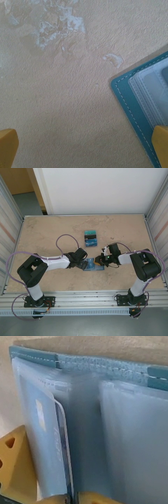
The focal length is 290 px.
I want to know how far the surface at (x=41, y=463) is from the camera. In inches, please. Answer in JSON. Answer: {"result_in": 5.4}
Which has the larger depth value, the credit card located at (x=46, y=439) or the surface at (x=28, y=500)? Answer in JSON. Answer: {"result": "surface at (x=28, y=500)"}
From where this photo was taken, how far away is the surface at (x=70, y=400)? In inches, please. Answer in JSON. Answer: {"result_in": 3.6}
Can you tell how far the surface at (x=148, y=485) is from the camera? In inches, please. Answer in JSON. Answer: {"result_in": 3.5}
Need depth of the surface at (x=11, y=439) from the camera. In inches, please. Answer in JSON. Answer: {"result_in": 5.8}
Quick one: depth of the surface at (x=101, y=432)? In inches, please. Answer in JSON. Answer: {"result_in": 3.9}
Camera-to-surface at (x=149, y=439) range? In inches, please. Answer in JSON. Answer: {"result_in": 3.2}
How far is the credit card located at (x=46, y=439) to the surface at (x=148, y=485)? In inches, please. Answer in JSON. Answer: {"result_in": 1.8}
